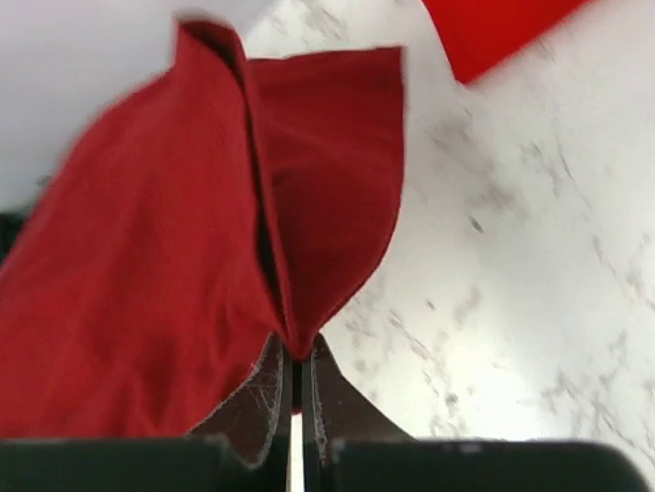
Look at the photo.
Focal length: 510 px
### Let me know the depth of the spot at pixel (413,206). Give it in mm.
Approx. 471 millimeters.

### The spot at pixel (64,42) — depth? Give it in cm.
Approx. 55.9 centimeters.

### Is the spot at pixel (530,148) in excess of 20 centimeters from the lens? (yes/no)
Yes.

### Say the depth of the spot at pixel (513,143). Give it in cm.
Approx. 41.9 centimeters.

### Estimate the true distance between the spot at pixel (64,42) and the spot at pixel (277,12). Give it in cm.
Approx. 23.8 centimeters.

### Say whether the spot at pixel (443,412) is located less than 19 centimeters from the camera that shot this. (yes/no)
No.

